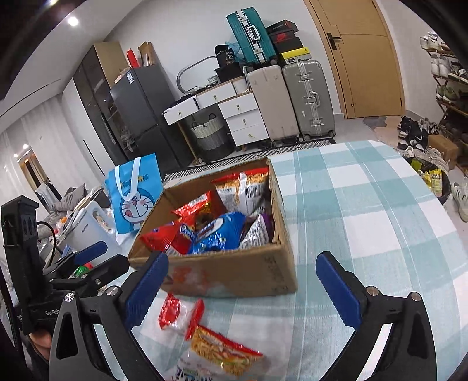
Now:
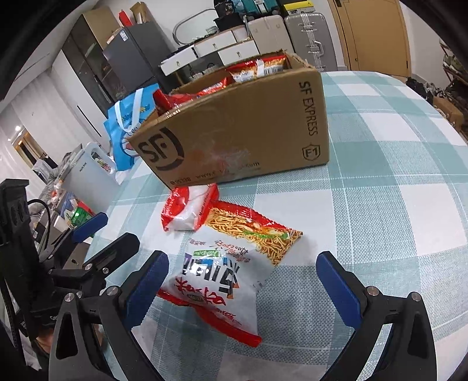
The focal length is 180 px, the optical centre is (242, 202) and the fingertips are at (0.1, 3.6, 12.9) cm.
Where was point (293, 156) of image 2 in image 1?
[264, 290]
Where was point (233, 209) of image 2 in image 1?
[212, 333]
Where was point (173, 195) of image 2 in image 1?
[166, 304]
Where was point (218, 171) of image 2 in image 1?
[202, 293]
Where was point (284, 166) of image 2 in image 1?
[257, 295]
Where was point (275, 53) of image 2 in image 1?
[259, 161]
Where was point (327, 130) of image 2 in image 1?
[292, 275]
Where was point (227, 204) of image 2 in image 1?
[207, 328]
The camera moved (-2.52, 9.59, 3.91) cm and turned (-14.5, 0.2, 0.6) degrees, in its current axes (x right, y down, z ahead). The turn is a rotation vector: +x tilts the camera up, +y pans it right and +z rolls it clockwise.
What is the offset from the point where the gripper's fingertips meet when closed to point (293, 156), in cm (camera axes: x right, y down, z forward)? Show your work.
Same point in image 1: (264, 290)
Lens distortion: too large to triangulate
Estimated depth ≈ 16.8 cm
Right of the camera ≈ 5.0 cm
Down from the camera ≈ -4.5 cm
Offset = (right, down, depth) - fingertips = (5.0, -4.5, 16.8) - (0.1, 3.6, 12.9) = (4.9, -8.1, 3.9) cm
Between the fingers? no
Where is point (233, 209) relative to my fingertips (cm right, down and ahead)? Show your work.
Same point in image 1: (212, 333)
Lens distortion: too large to triangulate
Estimated depth ≈ 14.3 cm
Right of the camera = (x - centre x) · depth / focal length = (233 - 242) · 14.3 / 180 = -0.7 cm
Down from the camera = (y - centre y) · depth / focal length = (209 - 202) · 14.3 / 180 = 0.6 cm
Offset = (right, down, depth) - fingertips = (-0.7, 0.6, 14.3) - (0.1, 3.6, 12.9) = (-0.8, -3.0, 1.4) cm
Between the fingers? no
